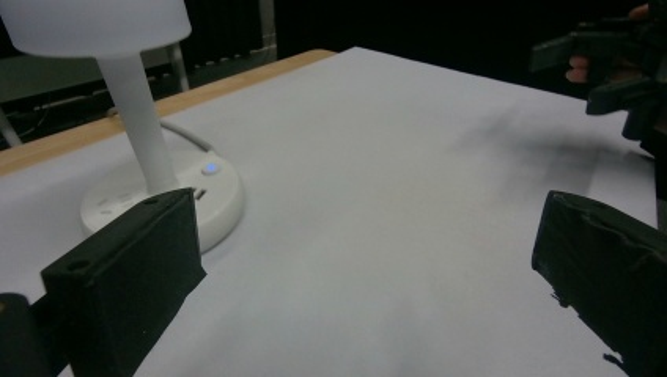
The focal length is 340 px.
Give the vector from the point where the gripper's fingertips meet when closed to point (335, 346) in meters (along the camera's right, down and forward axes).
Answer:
(-0.008, 0.085, 0.084)

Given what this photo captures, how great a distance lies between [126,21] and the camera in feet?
0.549

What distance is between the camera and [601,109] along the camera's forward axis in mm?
271

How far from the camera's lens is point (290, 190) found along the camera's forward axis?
1.023ft

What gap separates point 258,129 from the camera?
404mm

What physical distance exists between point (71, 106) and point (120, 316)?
7.001 ft

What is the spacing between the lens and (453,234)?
0.899ft

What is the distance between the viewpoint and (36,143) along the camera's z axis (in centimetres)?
39.8

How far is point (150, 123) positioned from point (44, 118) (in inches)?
76.18

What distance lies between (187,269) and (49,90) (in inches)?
75.44

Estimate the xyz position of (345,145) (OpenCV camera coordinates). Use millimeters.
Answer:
(15, -48, 383)

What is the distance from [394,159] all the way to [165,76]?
189.7 cm

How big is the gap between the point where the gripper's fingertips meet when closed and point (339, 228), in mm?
165

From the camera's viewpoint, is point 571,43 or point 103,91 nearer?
point 571,43

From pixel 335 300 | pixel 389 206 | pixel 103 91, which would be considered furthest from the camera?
pixel 103 91

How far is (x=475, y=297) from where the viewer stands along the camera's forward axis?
0.227 meters

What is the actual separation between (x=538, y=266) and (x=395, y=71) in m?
0.563

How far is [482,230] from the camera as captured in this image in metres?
0.280

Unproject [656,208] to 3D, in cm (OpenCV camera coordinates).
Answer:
(30.8, 1.9, 32.1)

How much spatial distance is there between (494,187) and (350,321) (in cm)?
20.7

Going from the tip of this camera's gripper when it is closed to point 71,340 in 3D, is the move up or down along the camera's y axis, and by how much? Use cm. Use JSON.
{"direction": "down", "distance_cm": 2.0}

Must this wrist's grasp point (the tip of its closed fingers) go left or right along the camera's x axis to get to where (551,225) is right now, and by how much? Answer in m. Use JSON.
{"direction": "right", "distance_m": 0.043}

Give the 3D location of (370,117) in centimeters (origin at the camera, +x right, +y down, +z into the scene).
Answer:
(5.0, -9.3, 44.5)

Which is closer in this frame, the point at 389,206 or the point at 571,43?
the point at 389,206

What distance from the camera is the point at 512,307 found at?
0.727ft

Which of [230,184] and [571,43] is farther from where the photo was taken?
[571,43]

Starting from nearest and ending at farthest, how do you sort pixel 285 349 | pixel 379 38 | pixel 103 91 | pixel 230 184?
pixel 285 349 < pixel 230 184 < pixel 379 38 < pixel 103 91
